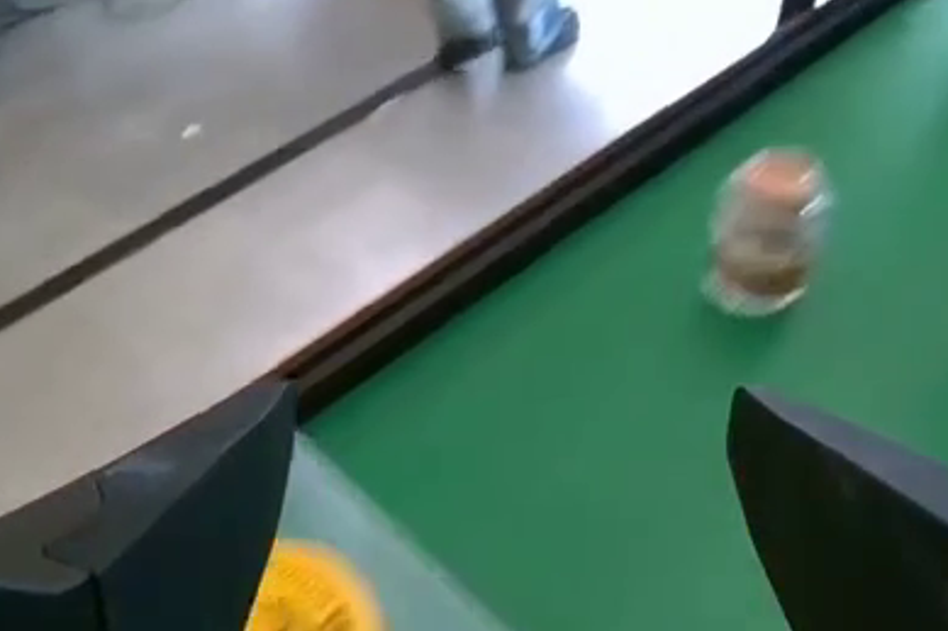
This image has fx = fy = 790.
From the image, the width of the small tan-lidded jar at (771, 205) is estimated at four centimetres.
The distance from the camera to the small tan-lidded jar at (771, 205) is thirty centimetres.
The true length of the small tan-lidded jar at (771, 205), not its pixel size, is seven centimetres.
